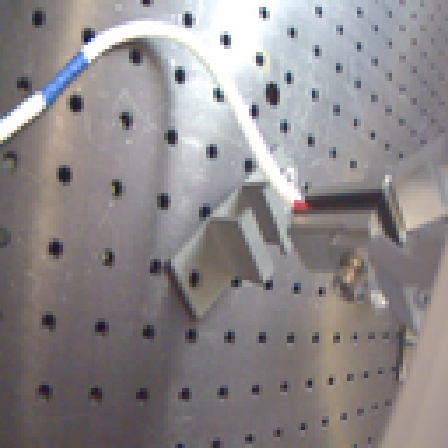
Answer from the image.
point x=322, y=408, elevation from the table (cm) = 0
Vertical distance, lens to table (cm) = 16
